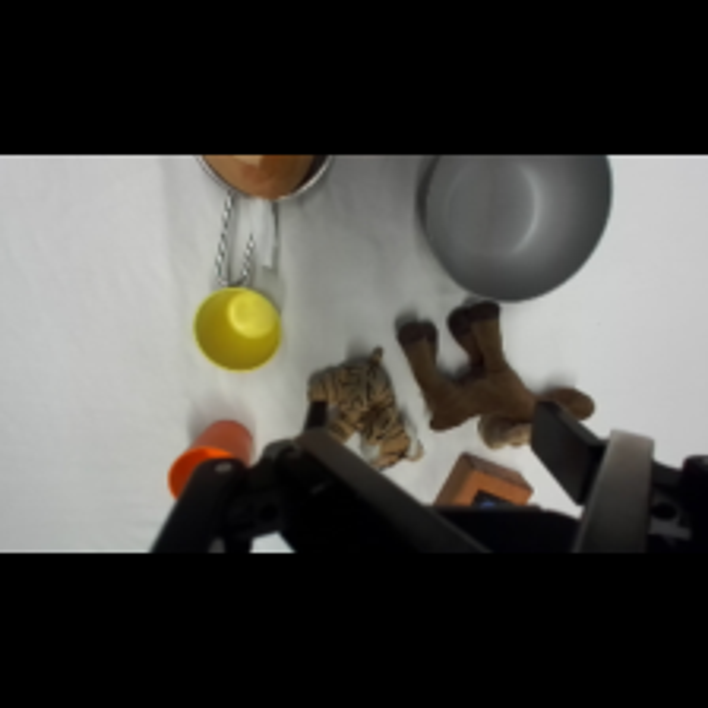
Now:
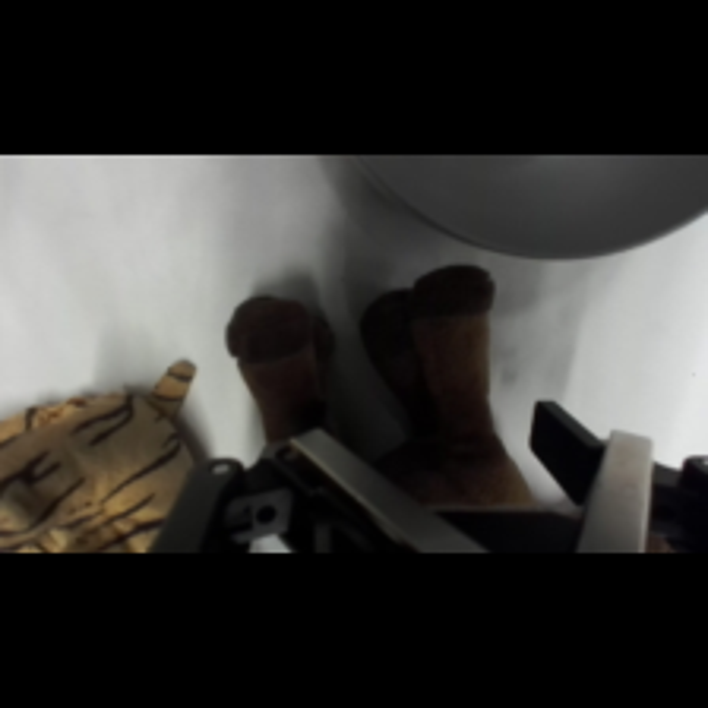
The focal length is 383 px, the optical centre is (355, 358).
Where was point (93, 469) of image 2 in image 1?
[376, 385]
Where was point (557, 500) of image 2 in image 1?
[540, 387]
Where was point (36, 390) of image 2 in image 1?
[325, 365]
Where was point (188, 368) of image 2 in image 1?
[380, 350]
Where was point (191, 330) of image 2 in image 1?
[380, 334]
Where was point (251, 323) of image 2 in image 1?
[412, 331]
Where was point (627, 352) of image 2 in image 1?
[565, 318]
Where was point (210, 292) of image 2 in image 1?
[387, 319]
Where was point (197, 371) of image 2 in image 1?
[384, 351]
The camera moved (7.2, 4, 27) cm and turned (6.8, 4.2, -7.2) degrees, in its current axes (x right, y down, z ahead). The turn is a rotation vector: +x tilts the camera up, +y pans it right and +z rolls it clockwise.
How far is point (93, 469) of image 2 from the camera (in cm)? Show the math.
Same point in image 1: (376, 385)
Lens distortion: small
Corrected for the turn = (376, 385) rotated by (-6.8, -4.2, 7.2) degrees = (342, 432)
Parallax in x = 342 − 93 = 249 px
Pixels from centre = 342 − 355 = -13 px
Depth = (focal length × move right − pixels from centre × move ahead) ÷ parallax = (383 × 7.2 − (-13) × 27) ÷ 249 = (2757.6 − (-351)) ÷ 249 = 3108.6 ÷ 249 = 12.5 cm
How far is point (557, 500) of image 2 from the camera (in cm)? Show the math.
Same point in image 1: (540, 387)
Lens distortion: small
Corrected for the turn = (540, 387) rotated by (-6.8, -4.2, 7.2) degrees = (502, 453)
Parallax in x = 502 − 557 = -55 px
Pixels from centre = 502 − 355 = 147 px
Depth = (focal length × move right − pixels from centre × move ahead) ÷ parallax = (383 × 7.2 − 147 × 27) ÷ (-55) = (2757.6 − 3969) ÷ (-55) = -1211.4 ÷ (-55) = 22.0 cm
